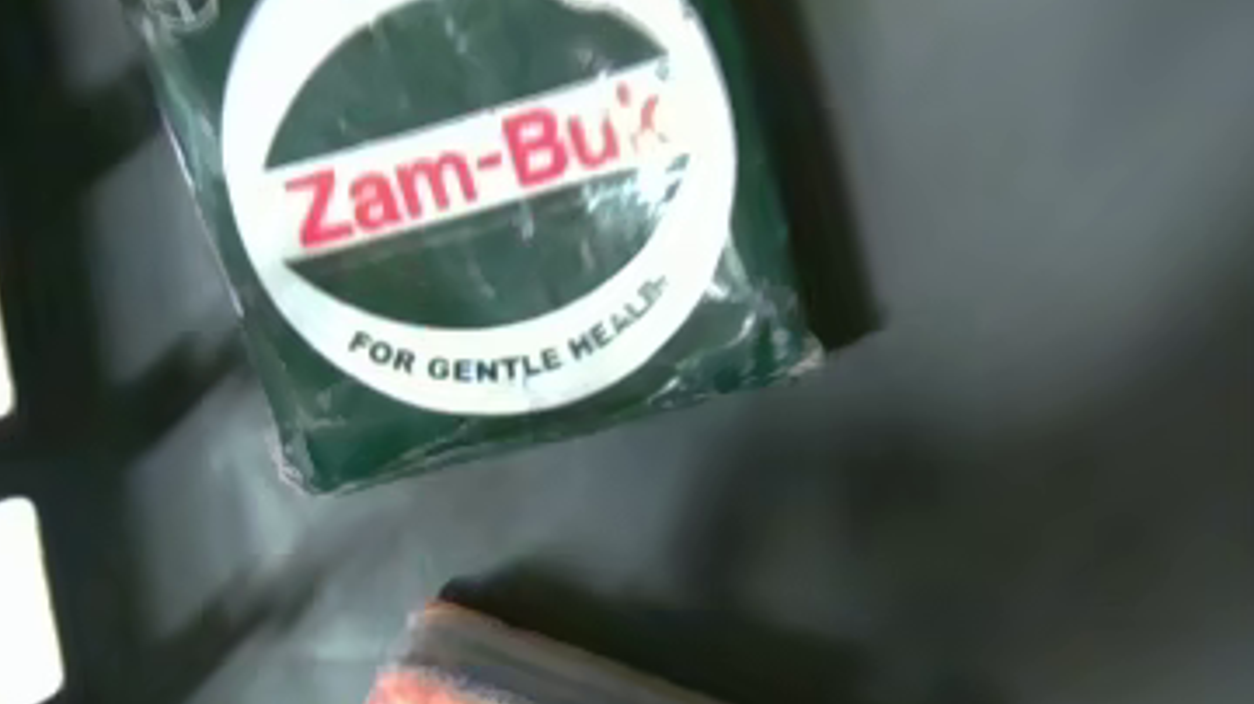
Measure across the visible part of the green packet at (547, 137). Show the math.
Real span ≈ 6.2 cm
Opposite edges: (209, 227), (744, 86)
Span in pixels = √((744 - 209)² + (227 - 86)²) = 553 px
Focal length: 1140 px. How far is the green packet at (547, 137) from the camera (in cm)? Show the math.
Distance from the camera = focal length × real span / span in pixels = 1140 × 6.2 / 553 = 12.8 cm
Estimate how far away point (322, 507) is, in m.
0.15
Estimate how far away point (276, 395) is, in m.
0.13
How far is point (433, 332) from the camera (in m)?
0.13
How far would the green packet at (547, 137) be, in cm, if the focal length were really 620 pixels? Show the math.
Distance from the camera = focal length × real span / span in pixels = 620 × 6.2 / 553 = 7.0 cm
